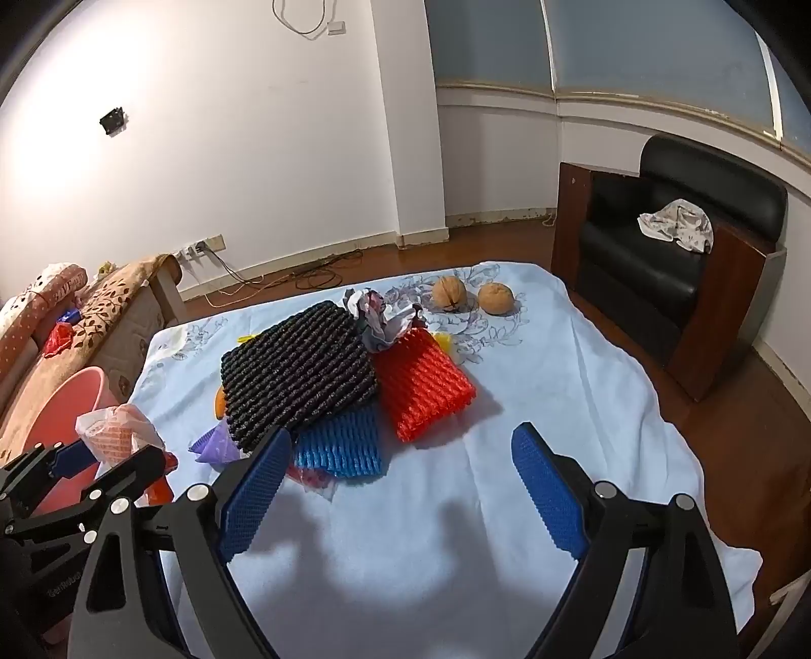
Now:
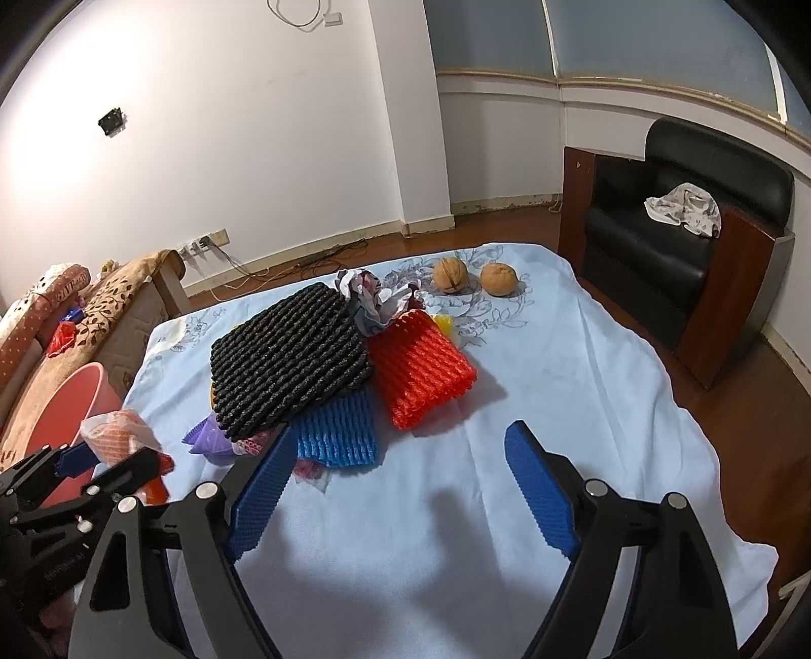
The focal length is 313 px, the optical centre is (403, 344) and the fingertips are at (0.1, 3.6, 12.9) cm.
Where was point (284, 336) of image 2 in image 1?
[295, 352]
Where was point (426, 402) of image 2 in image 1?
[428, 417]
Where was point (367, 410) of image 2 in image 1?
[372, 424]
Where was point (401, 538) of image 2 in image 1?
[405, 544]
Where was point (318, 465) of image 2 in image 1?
[325, 475]
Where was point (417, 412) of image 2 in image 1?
[420, 426]
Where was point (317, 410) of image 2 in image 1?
[327, 423]
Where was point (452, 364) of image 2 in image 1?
[453, 381]
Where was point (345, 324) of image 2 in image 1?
[354, 342]
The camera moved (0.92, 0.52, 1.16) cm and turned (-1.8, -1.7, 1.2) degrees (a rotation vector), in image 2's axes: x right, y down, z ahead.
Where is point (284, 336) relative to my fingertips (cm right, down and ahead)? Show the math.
In image 1: (295, 352)
Lens distortion: too large to triangulate
Estimated depth ≈ 17.9 cm
Right of the camera ≈ -7.2 cm
Down from the camera ≈ -0.4 cm
From the fingertips = (right, down, depth) - fingertips = (-7.2, -0.4, 17.9) - (0.1, 3.6, 12.9) = (-7.3, -4.0, 5.0) cm
Is that point where the fingertips would close? no
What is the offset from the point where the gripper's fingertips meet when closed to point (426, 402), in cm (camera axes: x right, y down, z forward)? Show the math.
In image 1: (428, 417)
Lens distortion: small
Without the rotation = (428, 417) rotated by (1.8, 1.7, -1.2) degrees = (439, 406)
Parallax in x = 439 - 426 = 13 px
Pixels from centre = 439 - 403 = 36 px
Depth = (focal length · move right - pixels from centre · move ahead) / parallax = (313 · 0.92 - 36 · 1.16) / 13 = (287.96 - 41.76) / 13 = 246.2 / 13 = 18.9 cm
Right of the camera = (x - centre x) · depth / focal length = (426 - 403) · 18.9 / 313 = 1.4 cm
Down from the camera = (y - centre y) · depth / focal length = (402 - 344) · 18.9 / 313 = 3.5 cm
From the fingertips = (right, down, depth) - fingertips = (1.4, 3.5, 18.9) - (0.1, 3.6, 12.9) = (1.3, -0.1, 6.0) cm
Is that point where the fingertips would close? no
